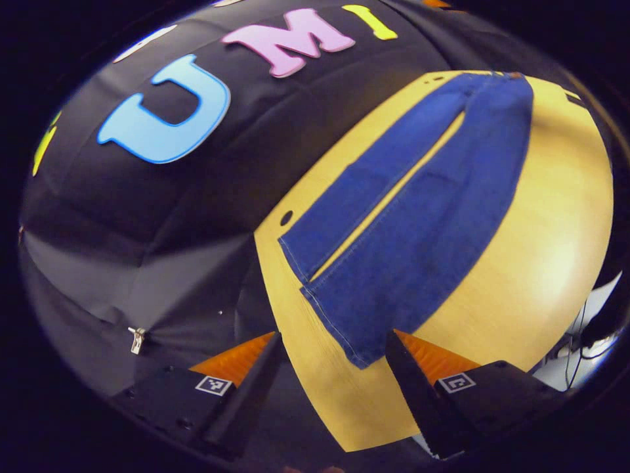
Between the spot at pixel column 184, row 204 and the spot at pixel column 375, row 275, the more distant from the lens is the spot at pixel column 184, row 204.
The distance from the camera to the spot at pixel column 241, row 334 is fifty-six centimetres.
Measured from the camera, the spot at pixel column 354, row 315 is twenty-seven centimetres away.
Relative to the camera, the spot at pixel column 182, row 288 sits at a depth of fifty-one centimetres.
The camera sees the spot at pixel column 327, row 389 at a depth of twenty-two centimetres.
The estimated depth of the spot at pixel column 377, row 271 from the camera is twenty-eight centimetres.
